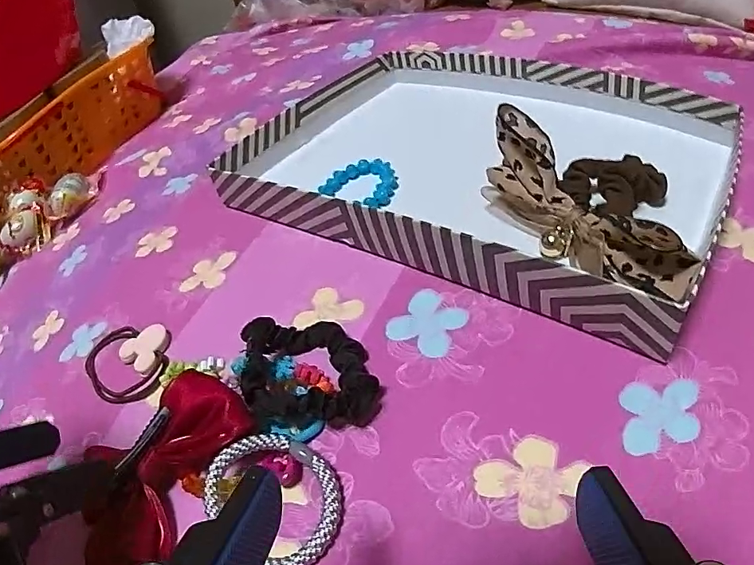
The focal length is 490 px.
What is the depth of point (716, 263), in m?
0.228
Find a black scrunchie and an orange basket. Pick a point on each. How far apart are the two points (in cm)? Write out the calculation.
Black scrunchie: pixel (357, 398), depth ~ 20.0 cm
Orange basket: pixel (113, 100), depth ~ 49.7 cm
Gap across the image ~ 51.8 cm
Depth gap = 49.7 - 20.0 = 29.7 cm
Straight-line distance = sqrt(gap across the image**2 + depth gap**2) = sqrt(51.8**2 + 29.7**2) = 59.7 cm
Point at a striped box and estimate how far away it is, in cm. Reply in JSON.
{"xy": [622, 315], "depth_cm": 18.9}
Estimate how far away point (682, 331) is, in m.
0.206
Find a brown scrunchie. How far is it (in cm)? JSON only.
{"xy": [626, 182], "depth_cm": 23.7}
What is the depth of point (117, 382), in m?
0.250
